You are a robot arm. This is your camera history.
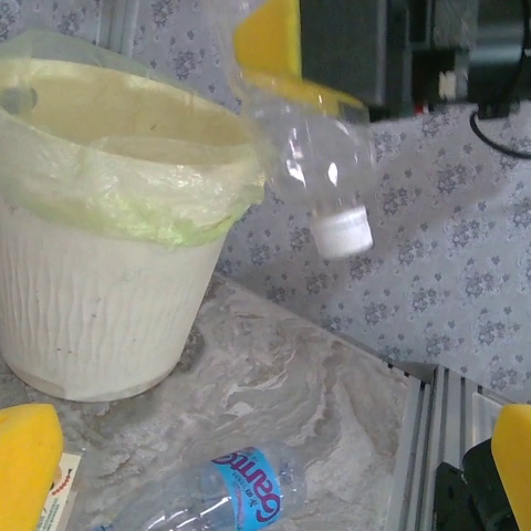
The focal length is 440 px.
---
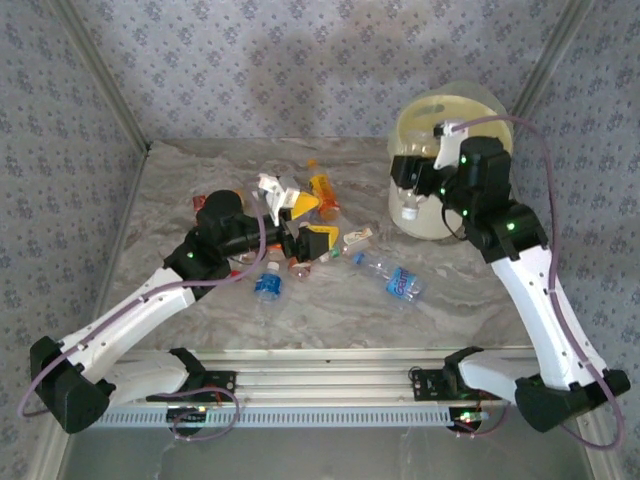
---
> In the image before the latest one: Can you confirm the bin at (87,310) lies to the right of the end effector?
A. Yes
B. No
B.
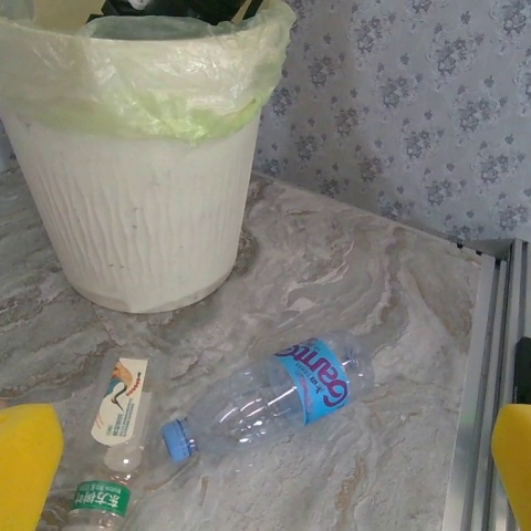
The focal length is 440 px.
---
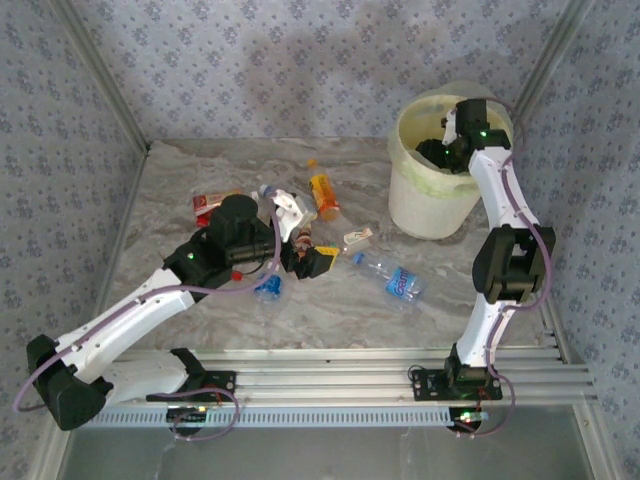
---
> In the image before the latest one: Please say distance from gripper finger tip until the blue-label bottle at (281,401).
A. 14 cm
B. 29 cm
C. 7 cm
B.
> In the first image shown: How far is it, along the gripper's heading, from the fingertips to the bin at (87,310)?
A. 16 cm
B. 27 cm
B.
